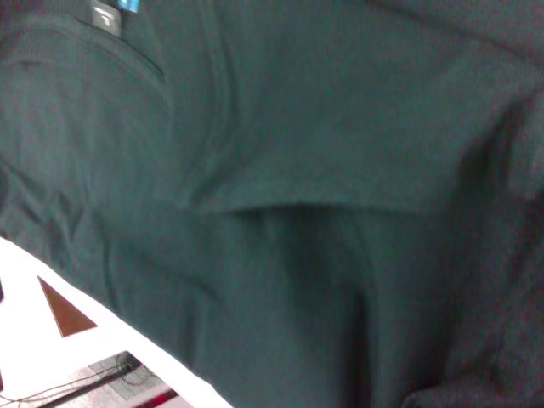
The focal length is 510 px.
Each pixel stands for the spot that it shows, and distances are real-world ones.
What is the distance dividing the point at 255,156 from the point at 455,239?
11.4 centimetres

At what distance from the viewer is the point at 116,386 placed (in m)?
1.351

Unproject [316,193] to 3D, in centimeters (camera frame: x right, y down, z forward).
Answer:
(2.1, -0.6, 26.6)

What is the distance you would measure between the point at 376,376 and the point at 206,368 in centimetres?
11.3

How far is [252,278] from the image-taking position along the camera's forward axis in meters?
0.294

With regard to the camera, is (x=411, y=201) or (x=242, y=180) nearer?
(x=411, y=201)

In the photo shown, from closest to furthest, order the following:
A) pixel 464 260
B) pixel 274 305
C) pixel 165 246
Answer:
pixel 464 260 → pixel 274 305 → pixel 165 246

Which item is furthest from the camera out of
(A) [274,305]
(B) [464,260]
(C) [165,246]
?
(C) [165,246]

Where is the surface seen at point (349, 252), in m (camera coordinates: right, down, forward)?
(0.038, 0.024, 0.265)

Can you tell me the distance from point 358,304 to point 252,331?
0.068 m

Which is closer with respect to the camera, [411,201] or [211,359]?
[411,201]

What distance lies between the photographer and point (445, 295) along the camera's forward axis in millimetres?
242

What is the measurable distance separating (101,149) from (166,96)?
0.072m

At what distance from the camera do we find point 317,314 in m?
0.273

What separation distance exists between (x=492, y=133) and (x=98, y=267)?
278 mm

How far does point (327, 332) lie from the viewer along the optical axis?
0.270 meters

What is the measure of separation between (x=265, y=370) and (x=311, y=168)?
0.117 metres

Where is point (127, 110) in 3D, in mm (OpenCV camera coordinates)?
(-100, -64, 345)

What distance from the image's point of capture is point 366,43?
24.8cm

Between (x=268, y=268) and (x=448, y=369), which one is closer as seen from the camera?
(x=448, y=369)

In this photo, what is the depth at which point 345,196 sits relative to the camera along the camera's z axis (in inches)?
10.03

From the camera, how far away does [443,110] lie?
0.757 ft

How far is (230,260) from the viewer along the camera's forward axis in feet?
1.007
